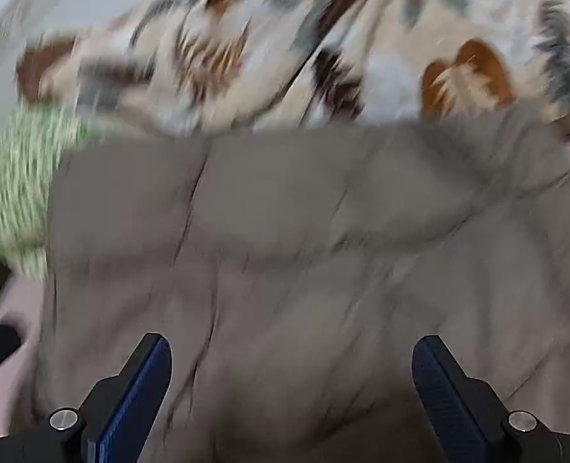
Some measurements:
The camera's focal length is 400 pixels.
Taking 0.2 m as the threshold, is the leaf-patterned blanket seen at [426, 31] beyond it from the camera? yes
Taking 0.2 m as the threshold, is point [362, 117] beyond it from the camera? yes
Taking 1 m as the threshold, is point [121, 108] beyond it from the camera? no
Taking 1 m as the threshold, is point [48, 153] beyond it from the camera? no
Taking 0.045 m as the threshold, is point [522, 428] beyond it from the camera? yes
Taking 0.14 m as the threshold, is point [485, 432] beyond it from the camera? no
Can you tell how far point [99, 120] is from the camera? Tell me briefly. Close to 0.500 m.
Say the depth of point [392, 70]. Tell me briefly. 0.404 m or so.
